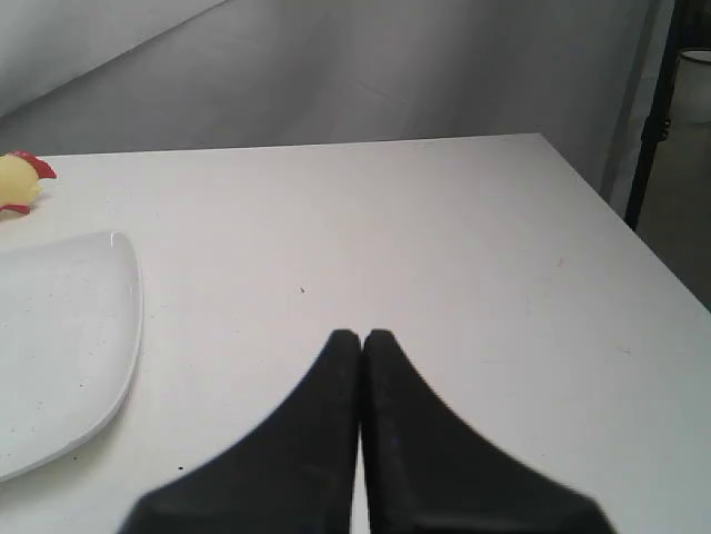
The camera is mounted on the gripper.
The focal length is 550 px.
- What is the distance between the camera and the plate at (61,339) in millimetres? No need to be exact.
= 384
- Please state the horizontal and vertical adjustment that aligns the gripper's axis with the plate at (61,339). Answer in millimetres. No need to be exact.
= 202 left and 122 down
